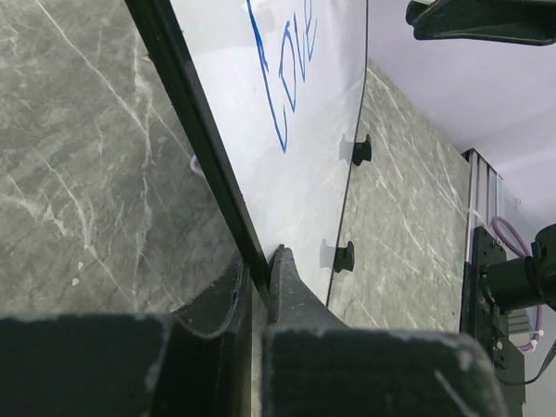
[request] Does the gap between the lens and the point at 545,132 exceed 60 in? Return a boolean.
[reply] false
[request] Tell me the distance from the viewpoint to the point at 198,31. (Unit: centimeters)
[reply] 8.5
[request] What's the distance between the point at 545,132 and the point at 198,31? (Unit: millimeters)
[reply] 696
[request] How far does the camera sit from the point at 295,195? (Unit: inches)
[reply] 6.9
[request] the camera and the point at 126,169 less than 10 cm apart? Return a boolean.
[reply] false
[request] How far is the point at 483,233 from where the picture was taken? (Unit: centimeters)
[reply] 54.0
